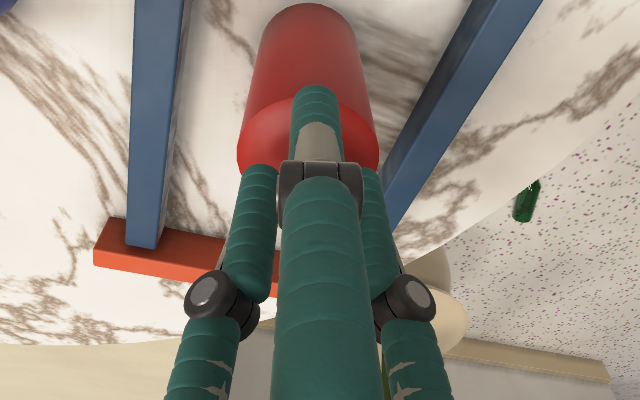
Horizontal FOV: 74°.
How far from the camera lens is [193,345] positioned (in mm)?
97

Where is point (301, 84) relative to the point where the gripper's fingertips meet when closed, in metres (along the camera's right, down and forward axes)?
(-0.004, -0.036, 0.024)

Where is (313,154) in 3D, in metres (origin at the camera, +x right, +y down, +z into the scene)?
(-0.001, -0.010, 0.089)

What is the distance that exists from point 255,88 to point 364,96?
0.045 metres

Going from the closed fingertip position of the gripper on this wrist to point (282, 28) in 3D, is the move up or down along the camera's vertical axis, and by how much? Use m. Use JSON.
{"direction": "up", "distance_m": 0.076}

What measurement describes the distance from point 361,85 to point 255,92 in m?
0.045

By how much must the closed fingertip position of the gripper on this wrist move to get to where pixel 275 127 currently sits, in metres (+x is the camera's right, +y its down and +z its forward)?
(-0.014, -0.020, 0.021)

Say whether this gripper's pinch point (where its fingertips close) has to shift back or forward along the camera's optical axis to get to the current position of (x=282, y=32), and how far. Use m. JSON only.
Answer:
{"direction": "forward", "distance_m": 0.067}

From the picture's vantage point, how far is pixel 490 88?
0.842ft

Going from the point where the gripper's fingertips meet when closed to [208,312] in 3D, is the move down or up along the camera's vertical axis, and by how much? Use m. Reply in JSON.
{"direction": "down", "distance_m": 0.033}

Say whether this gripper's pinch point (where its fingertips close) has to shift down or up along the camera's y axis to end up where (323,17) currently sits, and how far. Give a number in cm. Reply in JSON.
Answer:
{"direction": "up", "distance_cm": 8.4}

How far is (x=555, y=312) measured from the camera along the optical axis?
1803mm

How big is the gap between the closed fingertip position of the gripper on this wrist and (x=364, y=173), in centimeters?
1.9

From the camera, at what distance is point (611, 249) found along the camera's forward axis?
60.26 inches

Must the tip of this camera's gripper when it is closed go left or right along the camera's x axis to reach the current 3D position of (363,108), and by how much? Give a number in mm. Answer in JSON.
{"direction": "right", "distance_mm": 19}

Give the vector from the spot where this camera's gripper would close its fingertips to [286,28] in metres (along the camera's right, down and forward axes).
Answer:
(-0.014, -0.075, 0.069)

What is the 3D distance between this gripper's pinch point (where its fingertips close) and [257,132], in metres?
0.036

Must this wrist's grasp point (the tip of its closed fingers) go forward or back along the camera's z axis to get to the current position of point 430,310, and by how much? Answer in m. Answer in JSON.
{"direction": "back", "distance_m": 0.023}

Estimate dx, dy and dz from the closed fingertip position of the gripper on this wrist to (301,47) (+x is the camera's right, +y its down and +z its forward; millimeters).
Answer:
(-6, -58, 48)

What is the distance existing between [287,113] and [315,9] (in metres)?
0.094
